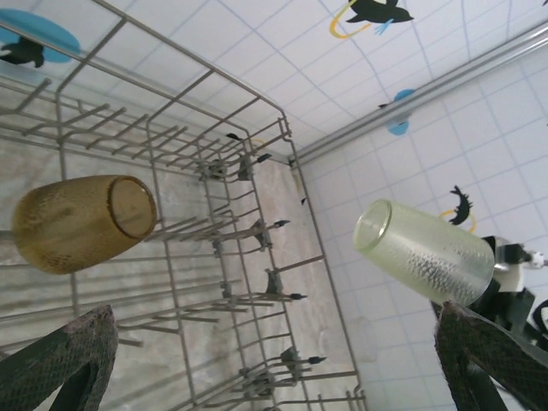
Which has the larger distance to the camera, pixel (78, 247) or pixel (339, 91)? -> pixel (339, 91)
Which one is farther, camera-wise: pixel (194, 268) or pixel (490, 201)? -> pixel (490, 201)
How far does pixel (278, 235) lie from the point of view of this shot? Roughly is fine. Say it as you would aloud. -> sixty-eight centimetres
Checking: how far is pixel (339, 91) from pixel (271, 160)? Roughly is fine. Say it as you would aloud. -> twenty-two centimetres
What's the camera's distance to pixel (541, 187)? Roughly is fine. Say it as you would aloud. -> sixty-four centimetres
